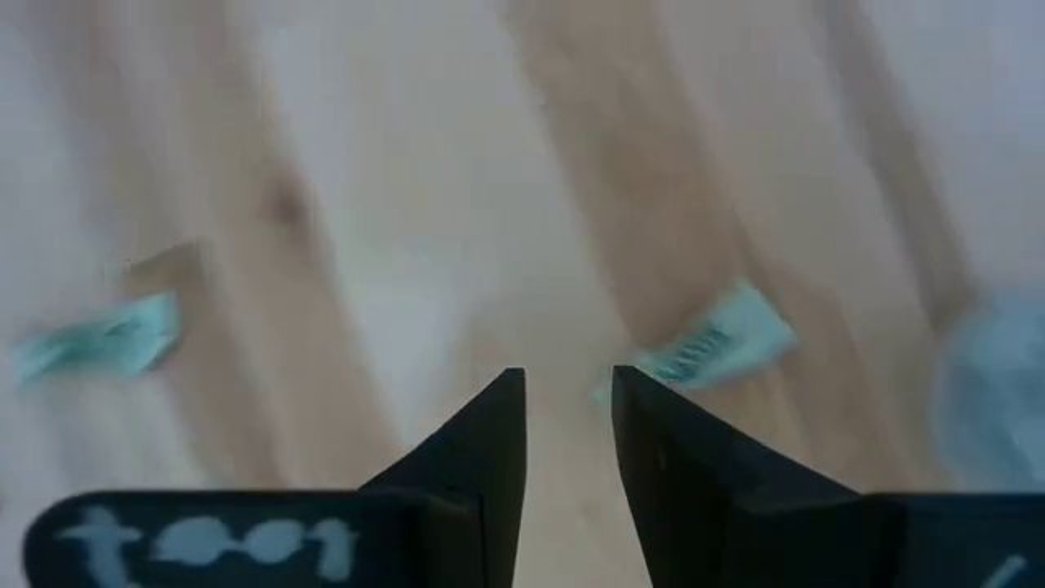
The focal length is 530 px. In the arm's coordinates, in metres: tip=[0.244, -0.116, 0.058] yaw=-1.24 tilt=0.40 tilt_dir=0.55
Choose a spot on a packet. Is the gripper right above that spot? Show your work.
Packet: pixel (712, 347)
Where the gripper would land: (576, 365)
Error right in the image ~ 0.044 m
Error up in the image ~ 0.006 m
Image right, in the arm's axes = (cos(yaw), sin(yaw)) = (cos(-1.24), sin(-1.24)) = (0.325, -0.946)
Image up, in the arm's axes = (-sin(yaw), cos(yaw)) = (0.946, 0.325)
Move = error right * image right + error up * image up = 0.044 * (0.325, -0.946) + 0.006 * (0.946, 0.325) = (0.020, -0.040) m
Goal = tip + move = (0.244, -0.116) + (0.020, -0.040) = (0.264, -0.156) m
Distance to move = sqrt(0.020**2 + (-0.040)**2) = 0.045 m
Lined up (within 0.02 m)? 0.045 >= 0.02, so no
